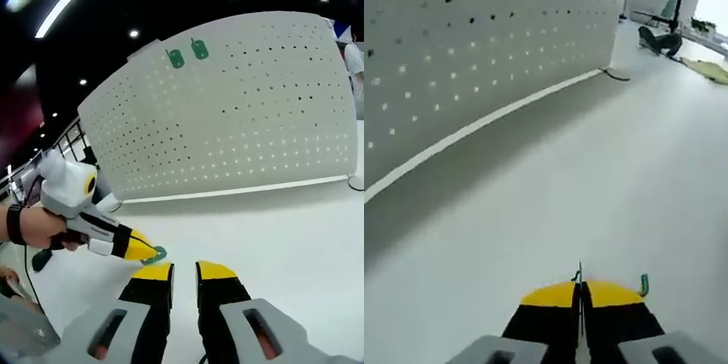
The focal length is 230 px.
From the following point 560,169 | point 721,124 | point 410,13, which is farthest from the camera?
point 721,124

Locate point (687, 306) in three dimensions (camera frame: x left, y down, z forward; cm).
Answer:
(-9.9, 9.4, 12.6)

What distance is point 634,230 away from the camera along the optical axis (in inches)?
6.86

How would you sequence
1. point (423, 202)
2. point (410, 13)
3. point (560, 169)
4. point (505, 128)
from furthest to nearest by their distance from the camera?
1. point (505, 128)
2. point (560, 169)
3. point (423, 202)
4. point (410, 13)

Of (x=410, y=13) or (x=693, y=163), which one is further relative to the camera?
(x=693, y=163)

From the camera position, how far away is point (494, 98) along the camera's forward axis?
0.846 feet

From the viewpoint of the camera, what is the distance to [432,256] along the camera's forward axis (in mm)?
152

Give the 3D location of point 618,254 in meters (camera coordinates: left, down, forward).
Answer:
(-0.053, 0.055, 0.159)

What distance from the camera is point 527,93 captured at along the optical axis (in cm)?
29.5

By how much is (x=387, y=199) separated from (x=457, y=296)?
12.0 cm

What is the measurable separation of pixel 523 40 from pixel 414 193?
0.674ft

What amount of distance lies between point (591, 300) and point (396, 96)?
0.686ft

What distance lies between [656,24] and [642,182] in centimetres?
225.3

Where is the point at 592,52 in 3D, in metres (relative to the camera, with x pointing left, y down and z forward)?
(-0.078, -0.231, 0.356)

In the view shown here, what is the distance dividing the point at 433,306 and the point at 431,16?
8.78 inches

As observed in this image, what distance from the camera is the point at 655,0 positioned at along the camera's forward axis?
3042 millimetres

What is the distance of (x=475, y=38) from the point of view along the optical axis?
187 millimetres

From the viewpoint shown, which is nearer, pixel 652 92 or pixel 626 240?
pixel 626 240

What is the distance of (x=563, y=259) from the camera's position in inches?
6.20

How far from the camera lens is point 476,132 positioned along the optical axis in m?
0.26

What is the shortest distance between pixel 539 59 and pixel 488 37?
9.3 cm

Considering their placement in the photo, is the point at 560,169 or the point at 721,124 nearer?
the point at 560,169

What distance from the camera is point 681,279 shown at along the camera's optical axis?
14.1 centimetres
